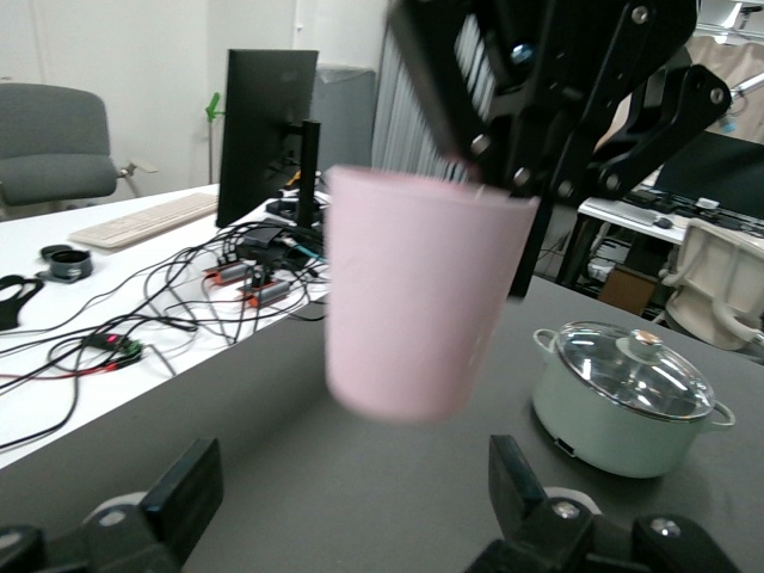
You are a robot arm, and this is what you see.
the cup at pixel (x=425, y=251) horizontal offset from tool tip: Right 24 mm.
